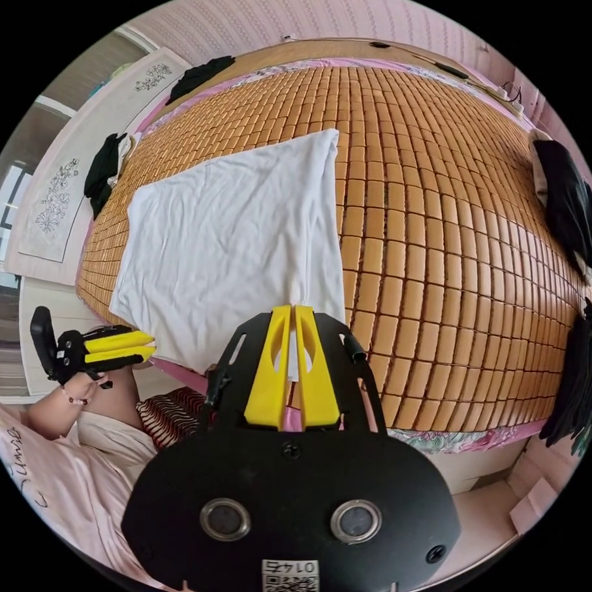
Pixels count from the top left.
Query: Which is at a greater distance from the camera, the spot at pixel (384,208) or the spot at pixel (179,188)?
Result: The spot at pixel (179,188).
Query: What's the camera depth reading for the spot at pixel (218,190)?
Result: About 27.3 cm.
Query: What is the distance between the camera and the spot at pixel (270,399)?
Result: About 6.2 cm.
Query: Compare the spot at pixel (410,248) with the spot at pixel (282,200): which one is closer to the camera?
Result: The spot at pixel (410,248).
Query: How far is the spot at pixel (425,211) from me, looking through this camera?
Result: About 18.7 cm.
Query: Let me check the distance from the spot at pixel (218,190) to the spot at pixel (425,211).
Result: About 32.0 cm.
